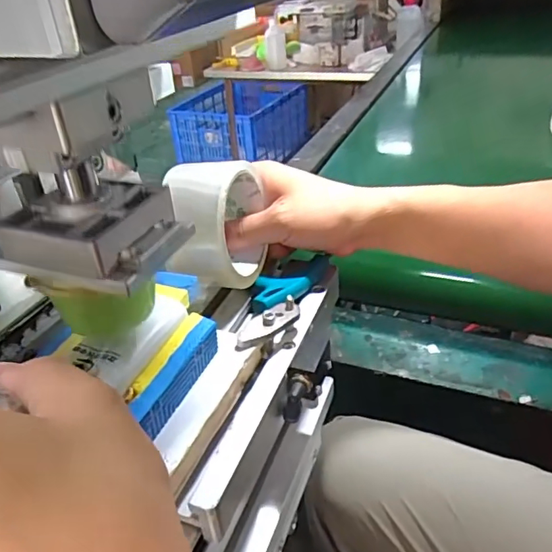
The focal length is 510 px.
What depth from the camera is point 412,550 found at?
1.438 ft

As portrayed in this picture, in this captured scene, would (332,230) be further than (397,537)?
No

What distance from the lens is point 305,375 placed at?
0.344 metres

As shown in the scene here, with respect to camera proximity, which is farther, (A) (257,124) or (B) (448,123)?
(A) (257,124)

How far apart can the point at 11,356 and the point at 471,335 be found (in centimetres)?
55.0

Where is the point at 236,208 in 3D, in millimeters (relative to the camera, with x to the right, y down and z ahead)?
(-33, -56, 422)

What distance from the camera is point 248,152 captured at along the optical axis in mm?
2465

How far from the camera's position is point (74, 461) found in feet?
0.485

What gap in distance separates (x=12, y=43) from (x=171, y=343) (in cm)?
19.2

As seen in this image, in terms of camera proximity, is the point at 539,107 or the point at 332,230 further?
the point at 539,107

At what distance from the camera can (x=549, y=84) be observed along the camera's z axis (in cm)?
178.4

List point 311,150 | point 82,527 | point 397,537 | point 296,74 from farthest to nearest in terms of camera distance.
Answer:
point 296,74 > point 311,150 > point 397,537 > point 82,527

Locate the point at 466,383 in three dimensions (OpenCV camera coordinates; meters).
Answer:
(0.228, 0.129, 0.629)

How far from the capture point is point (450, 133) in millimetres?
1784

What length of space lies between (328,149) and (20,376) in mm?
723

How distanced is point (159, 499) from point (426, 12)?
198.3cm

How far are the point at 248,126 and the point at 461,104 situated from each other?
93.1 cm

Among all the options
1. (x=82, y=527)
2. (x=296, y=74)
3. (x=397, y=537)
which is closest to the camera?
(x=82, y=527)

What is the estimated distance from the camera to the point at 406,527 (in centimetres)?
43.7

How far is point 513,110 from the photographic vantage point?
1790 mm

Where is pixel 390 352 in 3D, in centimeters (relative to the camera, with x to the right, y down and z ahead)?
(14.8, 9.8, 67.1)

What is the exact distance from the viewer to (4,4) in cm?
13.9

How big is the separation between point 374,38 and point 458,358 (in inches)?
58.62
